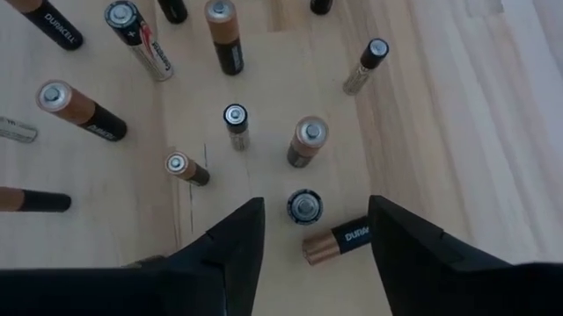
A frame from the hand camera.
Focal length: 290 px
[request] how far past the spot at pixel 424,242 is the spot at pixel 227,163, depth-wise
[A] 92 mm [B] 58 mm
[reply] A
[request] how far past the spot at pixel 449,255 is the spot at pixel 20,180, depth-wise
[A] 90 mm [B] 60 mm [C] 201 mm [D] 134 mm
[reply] A
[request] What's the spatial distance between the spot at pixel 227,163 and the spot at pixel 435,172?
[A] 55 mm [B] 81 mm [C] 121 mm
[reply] C
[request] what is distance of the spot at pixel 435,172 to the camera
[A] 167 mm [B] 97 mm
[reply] A
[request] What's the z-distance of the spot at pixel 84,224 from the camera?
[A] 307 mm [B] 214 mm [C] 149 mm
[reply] C
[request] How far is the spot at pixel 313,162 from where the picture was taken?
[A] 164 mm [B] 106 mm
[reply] A
